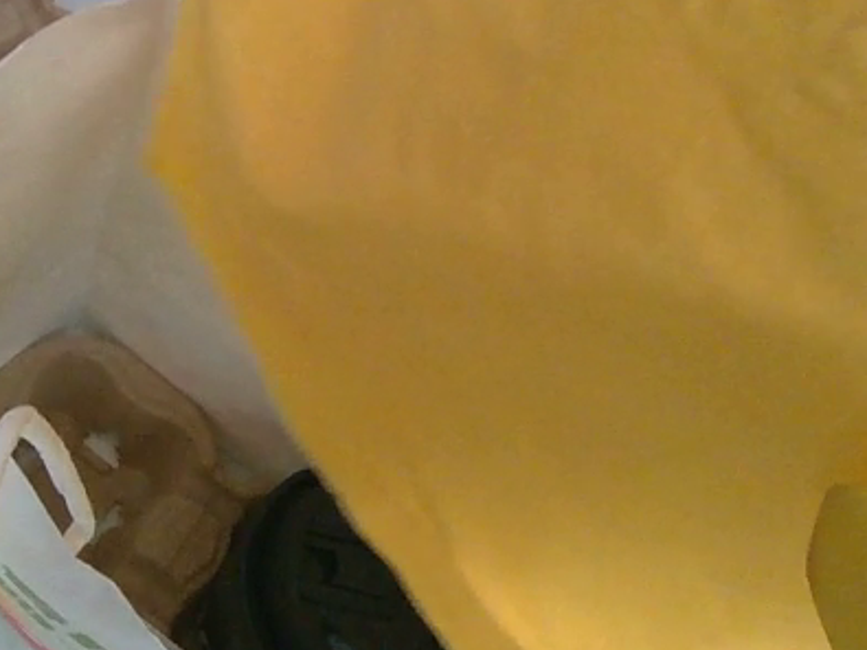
How far left/right must the TCP travel to sit in line with the round black lid at x=350, y=640 in mm?
=> left: 7 mm
remaining gripper advance to the round black lid at x=350, y=640 in mm?
=> 128 mm
Tell me whether the hand should shift up or down, as the wrist camera sees it, to point at the round black lid at x=350, y=640.
=> down
